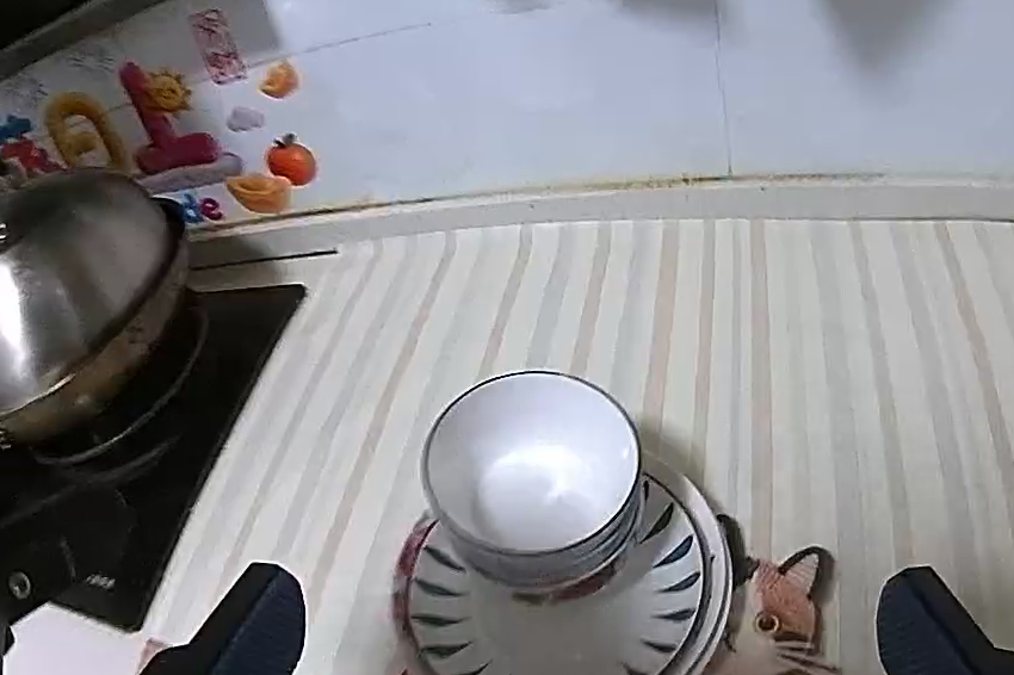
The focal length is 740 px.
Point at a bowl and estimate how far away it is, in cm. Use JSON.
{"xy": [530, 468], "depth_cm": 41.1}
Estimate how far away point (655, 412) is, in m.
0.548
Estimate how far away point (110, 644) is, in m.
0.470
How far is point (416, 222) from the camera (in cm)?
74.2
